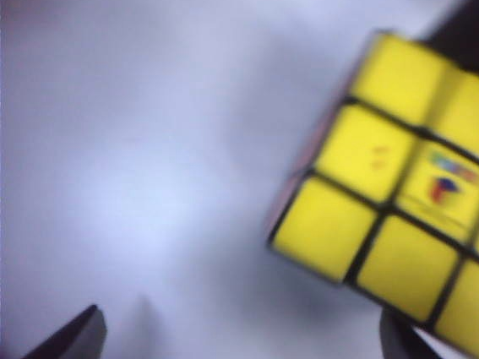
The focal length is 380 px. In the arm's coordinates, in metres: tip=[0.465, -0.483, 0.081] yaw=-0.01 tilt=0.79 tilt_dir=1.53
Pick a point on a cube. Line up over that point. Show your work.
Cube: pixel (408, 203)
Spot straight below the gripper: (244, 299)
Offset right in the image ≈ 0.036 m
Offset up in the image ≈ 0.024 m
Image right, in the arm's axes = (cos(yaw), sin(yaw)) = (cos(-0.01), sin(-0.01)) = (1.000, -0.010)
Image up, in the arm's axes = (-sin(yaw), cos(yaw)) = (0.010, 1.000)
Move = offset right * image right + offset up * image up = 0.036 * (1.000, -0.010) + 0.024 * (0.010, 1.000) = (0.036, 0.024) m
New position = tip + move = (0.465, -0.483) + (0.036, 0.024) = (0.501, -0.459) m
Distance to move = sqrt(0.036^2 + 0.024^2) = 0.043 m
Lined up already (within 0.02 m)? 0.043 >= 0.02, so no
